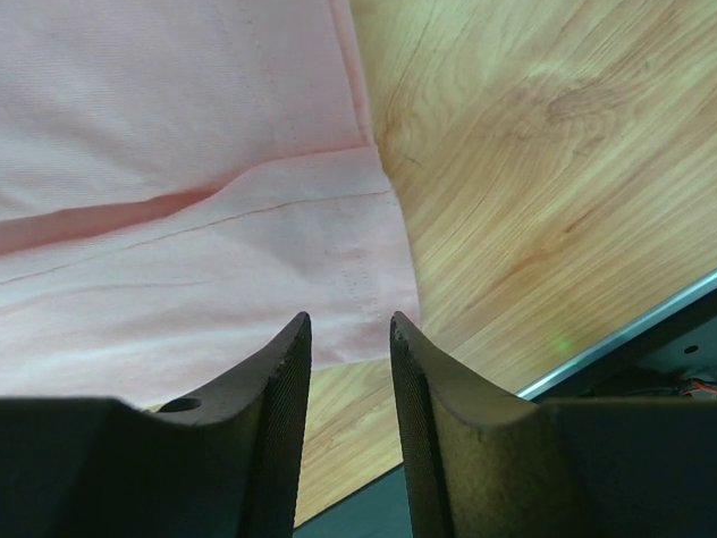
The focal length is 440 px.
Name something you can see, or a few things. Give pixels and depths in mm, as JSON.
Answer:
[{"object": "hem", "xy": [252, 234], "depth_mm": 149}]

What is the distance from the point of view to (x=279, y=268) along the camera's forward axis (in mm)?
161

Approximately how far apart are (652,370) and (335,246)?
0.570 ft

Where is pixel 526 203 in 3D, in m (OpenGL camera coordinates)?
(0.059, 0.023, -0.153)

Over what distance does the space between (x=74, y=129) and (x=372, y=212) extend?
0.295ft

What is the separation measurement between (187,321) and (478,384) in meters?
0.128

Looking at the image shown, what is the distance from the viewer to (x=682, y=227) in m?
0.167

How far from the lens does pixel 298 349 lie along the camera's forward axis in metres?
0.114

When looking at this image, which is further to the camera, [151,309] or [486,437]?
[151,309]

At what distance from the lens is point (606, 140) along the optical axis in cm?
13.9

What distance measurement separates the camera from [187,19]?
0.347 ft

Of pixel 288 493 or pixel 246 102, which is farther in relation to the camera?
pixel 246 102

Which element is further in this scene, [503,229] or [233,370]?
[503,229]

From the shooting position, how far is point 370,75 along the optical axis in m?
0.119

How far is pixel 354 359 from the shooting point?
7.72 inches

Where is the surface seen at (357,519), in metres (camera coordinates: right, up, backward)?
(0.000, -0.194, -0.339)

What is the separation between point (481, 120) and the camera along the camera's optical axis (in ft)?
0.429

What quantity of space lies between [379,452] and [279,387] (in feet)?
0.680
